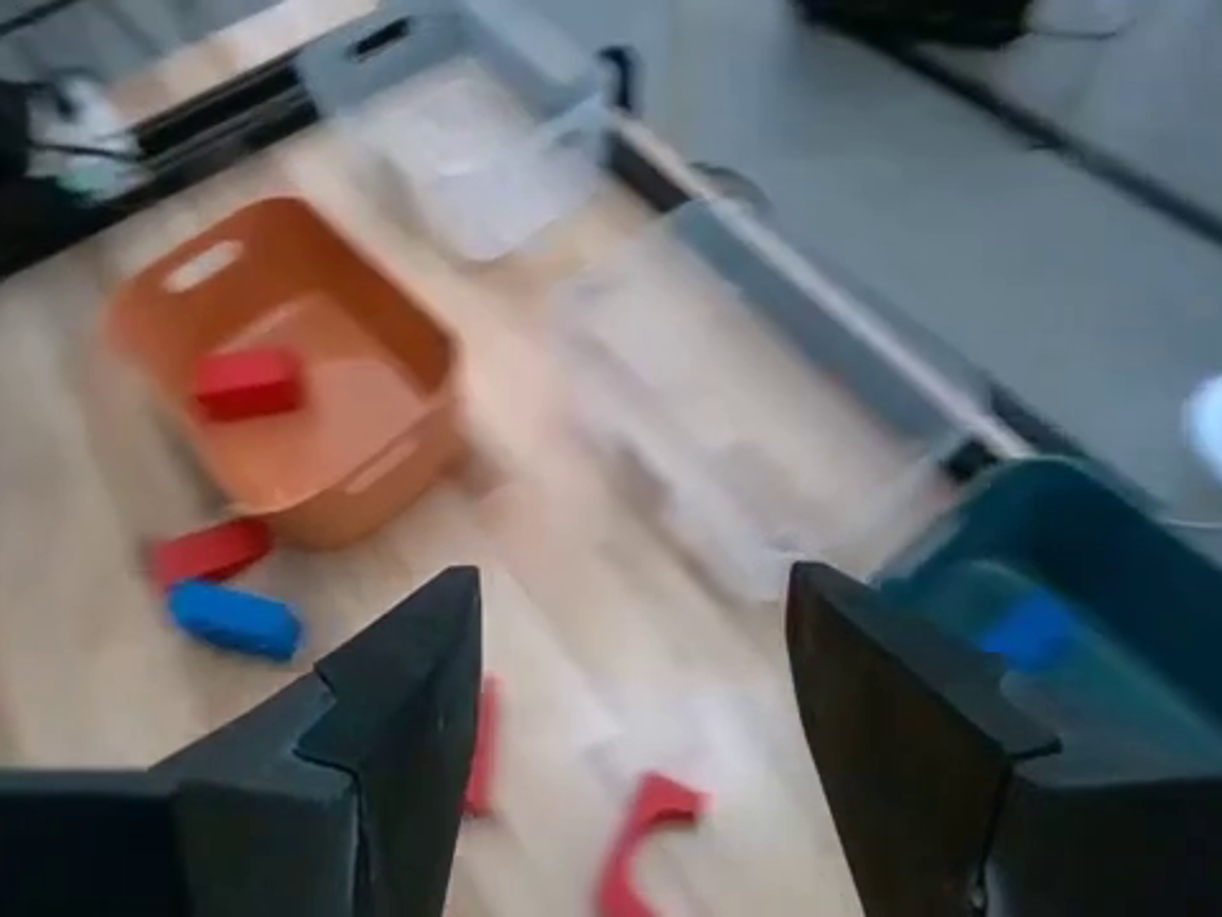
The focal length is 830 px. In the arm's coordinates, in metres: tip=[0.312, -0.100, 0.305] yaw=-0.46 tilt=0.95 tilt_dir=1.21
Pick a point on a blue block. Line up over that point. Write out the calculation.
Blue block: pixel (243, 622)
Spot straight below the gripper: (659, 887)
Error right in the image ≈ -0.200 m
Error up in the image ≈ 0.118 m
Image right, in the arm's axes = (cos(yaw), sin(yaw)) = (cos(-0.46), sin(-0.46)) = (0.896, -0.444)
Image up, in the arm's axes = (-sin(yaw), cos(yaw)) = (0.444, 0.896)
Move = error right × image right + error up × image up = -0.200 × (0.896, -0.444) + 0.118 × (0.444, 0.896) = (-0.127, 0.195) m
Goal = tip + move = (0.312, -0.100) + (-0.127, 0.195) = (0.185, 0.095) m
Distance to move = √((-0.127)² + 0.195²) = 0.233 m
Lined up before the move (within 0.02 m)? 0.233 ≥ 0.02, so no
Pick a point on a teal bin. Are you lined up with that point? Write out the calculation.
Teal bin: pixel (1172, 673)
Spot straight below the gripper: (659, 887)
Error right in the image ≈ 0.240 m
Error up in the image ≈ 0.083 m
Image right, in the arm's axes = (cos(yaw), sin(yaw)) = (cos(-0.46), sin(-0.46)) = (0.896, -0.444)
Image up, in the arm's axes = (-sin(yaw), cos(yaw)) = (0.444, 0.896)
Move = error right × image right + error up × image up = 0.240 × (0.896, -0.444) + 0.083 × (0.444, 0.896) = (0.252, -0.032) m
Goal = tip + move = (0.312, -0.100) + (0.252, -0.032) = (0.564, -0.132) m
Distance to move = √(0.252² + (-0.032)²) = 0.254 m
Lined up (within 0.02 m)? 0.254 ≥ 0.02, so no
